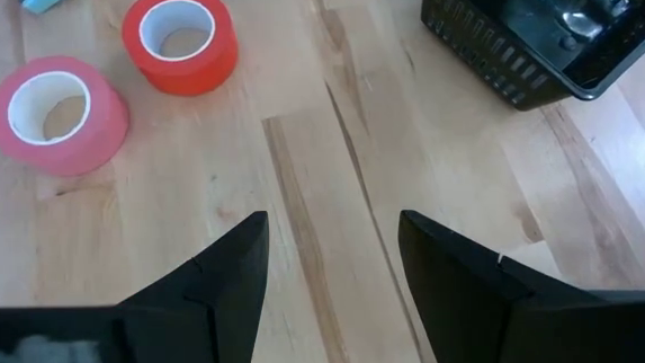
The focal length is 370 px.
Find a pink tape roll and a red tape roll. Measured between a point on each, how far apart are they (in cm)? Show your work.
Pink tape roll: at (55, 78), depth ~ 20.0 cm
Red tape roll: at (178, 7), depth ~ 21.5 cm
Gap across the image ~ 7.7 cm
Depth gap = 21.5 - 20.0 = 1.5 cm
Distance = sqrt(gap across the image**2 + depth gap**2) = sqrt(7.7**2 + 1.5**2) = 7.8 cm
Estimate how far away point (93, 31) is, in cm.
23.2
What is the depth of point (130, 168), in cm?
20.7
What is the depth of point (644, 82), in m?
0.229
